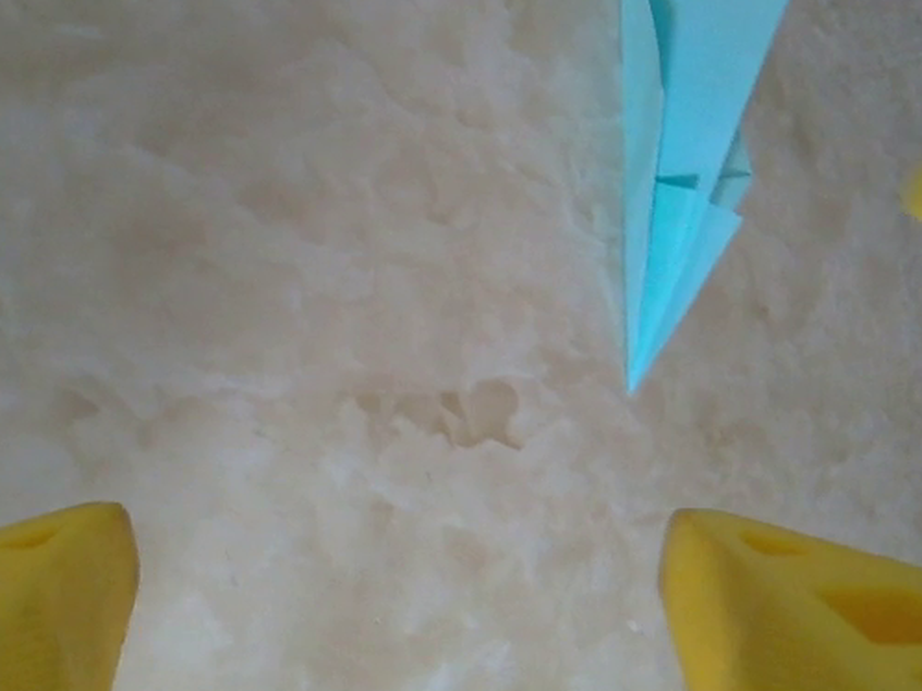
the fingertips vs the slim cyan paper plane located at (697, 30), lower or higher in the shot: lower
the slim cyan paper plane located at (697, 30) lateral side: right
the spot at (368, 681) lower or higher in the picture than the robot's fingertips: lower
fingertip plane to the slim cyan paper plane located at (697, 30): 0.29 meters
